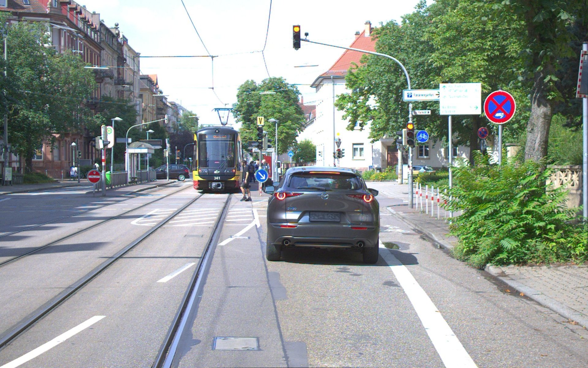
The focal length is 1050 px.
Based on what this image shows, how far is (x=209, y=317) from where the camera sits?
10.5 m

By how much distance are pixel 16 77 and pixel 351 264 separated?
183ft

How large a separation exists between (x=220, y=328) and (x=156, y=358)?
1650mm

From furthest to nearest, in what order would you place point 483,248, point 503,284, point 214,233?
point 214,233 > point 483,248 > point 503,284

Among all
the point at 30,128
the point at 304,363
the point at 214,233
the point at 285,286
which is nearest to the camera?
the point at 304,363

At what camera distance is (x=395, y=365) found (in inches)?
324

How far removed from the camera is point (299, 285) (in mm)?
13580

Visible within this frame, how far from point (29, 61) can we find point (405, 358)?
7275cm

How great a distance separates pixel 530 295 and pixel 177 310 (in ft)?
16.2

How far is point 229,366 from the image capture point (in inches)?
314

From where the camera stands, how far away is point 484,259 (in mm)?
16953

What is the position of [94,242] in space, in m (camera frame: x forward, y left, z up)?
(20.49, 3.85, -1.21)

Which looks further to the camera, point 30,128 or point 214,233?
point 30,128

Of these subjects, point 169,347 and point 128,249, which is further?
point 128,249

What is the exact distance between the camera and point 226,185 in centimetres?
5360

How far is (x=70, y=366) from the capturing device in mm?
7936

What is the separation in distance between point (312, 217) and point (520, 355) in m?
7.06

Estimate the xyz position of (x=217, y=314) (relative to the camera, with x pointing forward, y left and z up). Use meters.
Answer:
(10.69, 0.76, -1.35)

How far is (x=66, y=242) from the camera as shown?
2022 centimetres

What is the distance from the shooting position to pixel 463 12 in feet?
151

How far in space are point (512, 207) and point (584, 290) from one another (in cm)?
375

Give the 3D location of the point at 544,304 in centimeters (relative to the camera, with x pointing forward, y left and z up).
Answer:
(1259, -303, -148)
